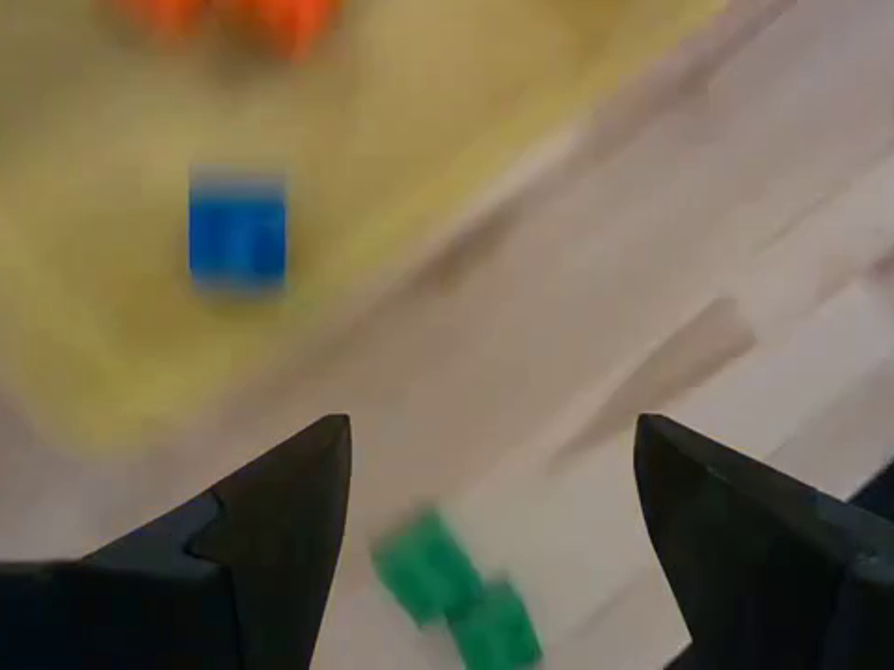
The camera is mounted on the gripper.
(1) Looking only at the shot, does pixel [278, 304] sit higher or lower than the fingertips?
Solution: Higher.
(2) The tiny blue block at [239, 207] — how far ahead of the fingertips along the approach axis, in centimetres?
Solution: 11.4 centimetres.
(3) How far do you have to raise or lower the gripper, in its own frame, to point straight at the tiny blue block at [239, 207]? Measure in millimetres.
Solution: 28 millimetres up.
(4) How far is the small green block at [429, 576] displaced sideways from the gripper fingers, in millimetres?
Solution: 16 millimetres to the left.
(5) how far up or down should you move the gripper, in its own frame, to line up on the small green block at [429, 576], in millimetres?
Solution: 128 millimetres down.
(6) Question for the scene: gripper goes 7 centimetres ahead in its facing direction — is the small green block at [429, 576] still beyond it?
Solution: Yes.
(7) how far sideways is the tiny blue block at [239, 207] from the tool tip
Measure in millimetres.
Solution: 81 millimetres to the left.
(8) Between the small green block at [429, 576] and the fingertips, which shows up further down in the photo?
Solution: The small green block at [429, 576].
